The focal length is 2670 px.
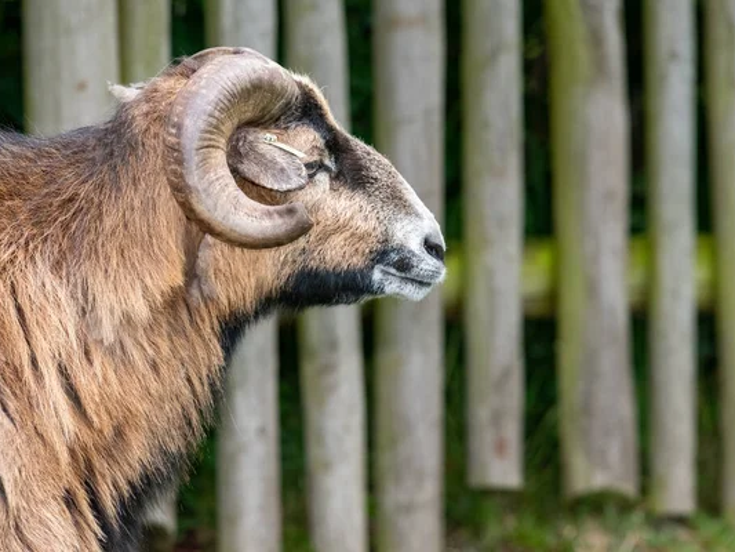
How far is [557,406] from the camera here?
54.7ft

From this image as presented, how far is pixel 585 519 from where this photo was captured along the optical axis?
15457mm

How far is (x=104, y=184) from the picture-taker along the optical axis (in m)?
8.90

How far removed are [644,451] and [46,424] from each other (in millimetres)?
8766

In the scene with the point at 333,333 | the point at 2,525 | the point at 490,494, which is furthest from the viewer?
the point at 490,494

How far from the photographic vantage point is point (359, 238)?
9.48 meters

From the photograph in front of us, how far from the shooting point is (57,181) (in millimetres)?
9011

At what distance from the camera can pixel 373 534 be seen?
1494 cm

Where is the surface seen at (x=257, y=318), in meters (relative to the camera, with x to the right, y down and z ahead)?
(-0.40, 0.15, 9.69)

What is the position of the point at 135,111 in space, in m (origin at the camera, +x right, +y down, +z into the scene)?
(-0.77, -0.55, 8.92)

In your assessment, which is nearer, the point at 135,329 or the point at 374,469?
the point at 135,329

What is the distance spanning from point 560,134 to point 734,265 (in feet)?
4.20

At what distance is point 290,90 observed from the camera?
9016 mm

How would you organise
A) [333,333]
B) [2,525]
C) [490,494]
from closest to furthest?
[2,525] → [333,333] → [490,494]

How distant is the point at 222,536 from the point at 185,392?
384 centimetres

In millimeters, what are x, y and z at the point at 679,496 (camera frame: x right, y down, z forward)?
(1739, 1228, 14886)

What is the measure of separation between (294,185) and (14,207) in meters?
0.95

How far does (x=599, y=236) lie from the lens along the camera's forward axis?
1425 cm

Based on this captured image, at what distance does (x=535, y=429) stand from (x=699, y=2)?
289cm

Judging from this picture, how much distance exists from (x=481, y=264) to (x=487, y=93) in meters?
0.91

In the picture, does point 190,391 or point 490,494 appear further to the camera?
point 490,494

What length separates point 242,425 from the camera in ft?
41.9

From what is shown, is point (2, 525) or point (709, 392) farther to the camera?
point (709, 392)
